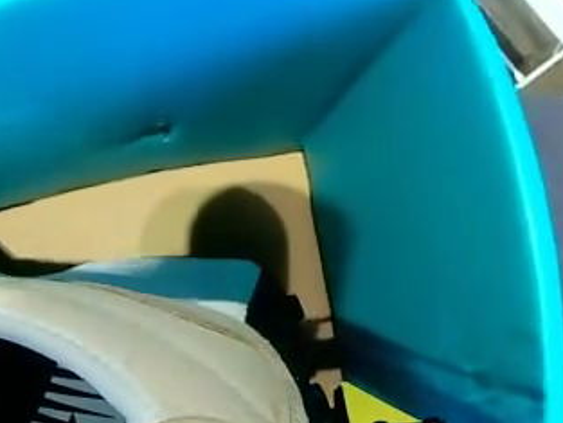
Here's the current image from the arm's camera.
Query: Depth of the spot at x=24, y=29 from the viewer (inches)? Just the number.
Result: 2.4
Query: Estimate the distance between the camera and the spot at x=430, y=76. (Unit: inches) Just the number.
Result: 3.3
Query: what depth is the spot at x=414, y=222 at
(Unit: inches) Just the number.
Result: 4.1
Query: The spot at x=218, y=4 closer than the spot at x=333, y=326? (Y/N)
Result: Y
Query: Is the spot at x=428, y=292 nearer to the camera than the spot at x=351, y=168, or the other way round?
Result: spot at x=428, y=292
